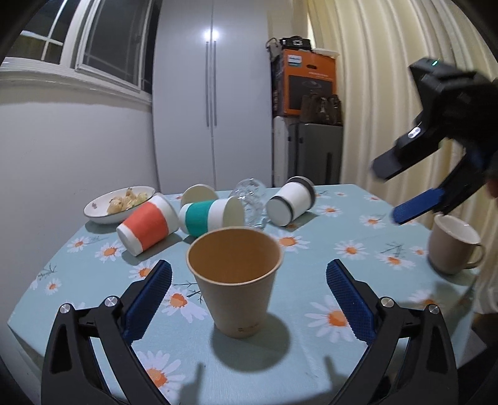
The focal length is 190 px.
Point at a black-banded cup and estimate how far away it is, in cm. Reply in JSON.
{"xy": [291, 201], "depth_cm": 33.2}
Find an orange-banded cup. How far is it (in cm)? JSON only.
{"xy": [148, 223], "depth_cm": 26.0}
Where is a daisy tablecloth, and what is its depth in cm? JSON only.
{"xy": [311, 352], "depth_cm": 13.0}
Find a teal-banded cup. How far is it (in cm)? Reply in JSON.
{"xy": [212, 216], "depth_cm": 26.6}
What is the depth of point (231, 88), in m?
1.350
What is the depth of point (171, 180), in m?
1.573
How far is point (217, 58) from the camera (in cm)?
122.4
